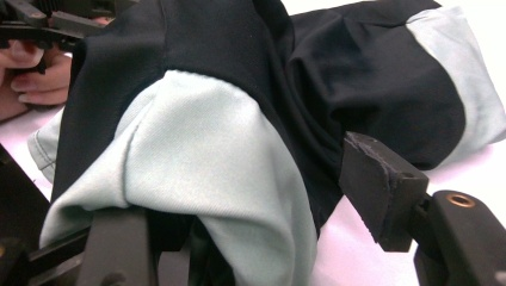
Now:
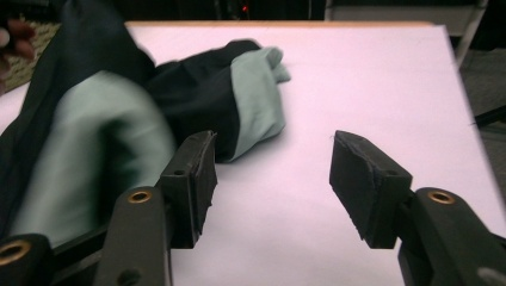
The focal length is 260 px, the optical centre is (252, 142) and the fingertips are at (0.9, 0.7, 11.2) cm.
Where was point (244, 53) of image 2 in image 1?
[424, 10]
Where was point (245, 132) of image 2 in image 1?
[468, 138]
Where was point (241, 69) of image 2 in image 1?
[434, 34]
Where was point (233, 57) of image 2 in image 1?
[409, 15]
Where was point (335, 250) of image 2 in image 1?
out of view
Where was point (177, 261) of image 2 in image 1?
out of view
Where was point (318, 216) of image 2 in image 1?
out of view
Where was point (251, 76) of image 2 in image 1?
[454, 47]
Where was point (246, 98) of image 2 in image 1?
[461, 81]
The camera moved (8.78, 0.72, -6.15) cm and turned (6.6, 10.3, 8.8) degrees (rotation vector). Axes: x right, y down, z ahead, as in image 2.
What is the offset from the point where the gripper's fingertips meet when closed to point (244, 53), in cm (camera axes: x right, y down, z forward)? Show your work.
Same point in image 1: (424, 10)
Lens distortion: small
Corrected for the turn = (424, 10) rotated by (-6.6, -10.3, -8.8) degrees = (340, 37)
Parallax in x = 340 - 244 = 96 px
Pixels from centre = 340 - 252 = 88 px
Depth = (focal length × move right - pixels from centre × move ahead) / parallax = (260 × 8.78 - 88 × (-6.15)) / 96 = (2282.8 - (-541.2)) / 96 = 2824 / 96 = 29.4 cm
Right of the camera ≈ -1.0 cm
Down from the camera ≈ -10.2 cm
From the fingertips = (right, down, depth) - fingertips = (-1.0, -10.2, 29.4) - (0.9, 0.7, 11.2) = (-1.9, -10.9, 18.2) cm
Between the fingers? no
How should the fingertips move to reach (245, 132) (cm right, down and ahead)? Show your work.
Same point in image 1: (468, 138)
Lens distortion: small
Corrected for the turn = (468, 138) rotated by (-6.6, -10.3, -8.8) degrees = (398, 141)
Parallax in x = 398 - 245 = 153 px
Pixels from centre = 398 - 252 = 146 px
Depth = (focal length × move right - pixels from centre × move ahead) / parallax = (260 × 8.78 - 146 × (-6.15)) / 153 = (2282.8 - (-897.9)) / 153 = 3180.7 / 153 = 20.8 cm
Right of the camera = (x - centre x) × depth / focal length = (245 - 252) × 20.8 / 260 = -0.6 cm
Down from the camera = (y - centre y) × depth / focal length = (132 - 142) × 20.8 / 260 = -0.8 cm
From the fingertips = (right, down, depth) - fingertips = (-0.6, -0.8, 20.8) - (0.9, 0.7, 11.2) = (-1.5, -1.5, 9.6) cm
Between the fingers? no
